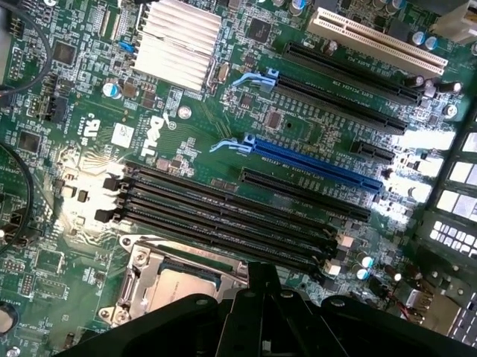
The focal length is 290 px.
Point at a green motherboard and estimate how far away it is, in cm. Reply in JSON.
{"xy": [194, 134], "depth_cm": 18.5}
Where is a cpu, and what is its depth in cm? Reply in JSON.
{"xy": [181, 286], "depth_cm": 19.4}
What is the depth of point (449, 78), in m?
0.190
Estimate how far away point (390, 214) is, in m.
0.203
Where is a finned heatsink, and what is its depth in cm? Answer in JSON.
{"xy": [179, 44], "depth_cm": 16.7}
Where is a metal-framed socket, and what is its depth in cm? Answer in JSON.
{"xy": [142, 279], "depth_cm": 19.2}
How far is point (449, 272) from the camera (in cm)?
19.4
